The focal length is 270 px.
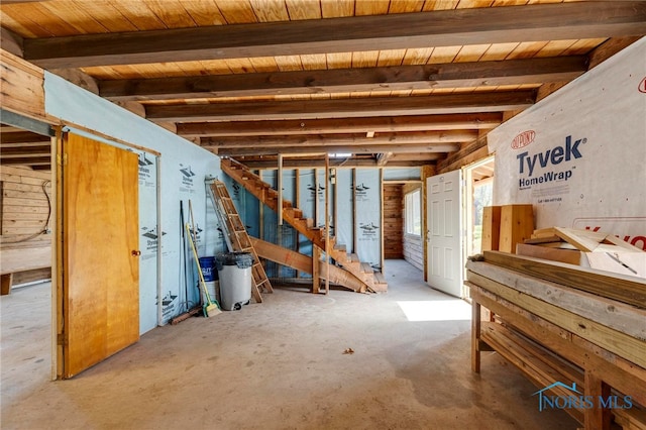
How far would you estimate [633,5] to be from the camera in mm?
1578

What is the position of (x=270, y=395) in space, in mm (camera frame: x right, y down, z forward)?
(-412, 1400, 2059)

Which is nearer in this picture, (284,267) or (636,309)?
(636,309)

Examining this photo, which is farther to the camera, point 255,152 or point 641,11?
point 255,152

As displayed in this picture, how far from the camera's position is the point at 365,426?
5.74 ft

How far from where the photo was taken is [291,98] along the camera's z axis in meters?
3.01

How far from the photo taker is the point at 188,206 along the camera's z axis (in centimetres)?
404

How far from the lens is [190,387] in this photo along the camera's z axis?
217cm

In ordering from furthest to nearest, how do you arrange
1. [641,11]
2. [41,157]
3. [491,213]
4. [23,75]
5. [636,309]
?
[41,157] > [491,213] > [23,75] > [641,11] > [636,309]

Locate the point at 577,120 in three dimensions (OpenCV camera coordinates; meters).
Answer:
(2.02, -0.75, 2.11)

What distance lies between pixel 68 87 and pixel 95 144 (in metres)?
0.50

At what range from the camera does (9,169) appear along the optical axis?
5.17 meters

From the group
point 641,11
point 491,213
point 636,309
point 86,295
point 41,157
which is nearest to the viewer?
point 636,309

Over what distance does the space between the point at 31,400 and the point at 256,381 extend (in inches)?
65.7

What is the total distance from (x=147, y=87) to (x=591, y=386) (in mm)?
3802

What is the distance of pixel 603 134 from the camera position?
190 centimetres

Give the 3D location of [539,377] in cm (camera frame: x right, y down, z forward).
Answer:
(134, 100, 164)

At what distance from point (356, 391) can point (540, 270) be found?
1571 mm

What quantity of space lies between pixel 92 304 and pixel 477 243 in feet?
21.8

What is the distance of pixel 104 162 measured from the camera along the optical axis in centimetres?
258

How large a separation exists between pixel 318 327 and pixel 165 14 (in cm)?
331

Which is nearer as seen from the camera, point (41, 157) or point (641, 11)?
point (641, 11)
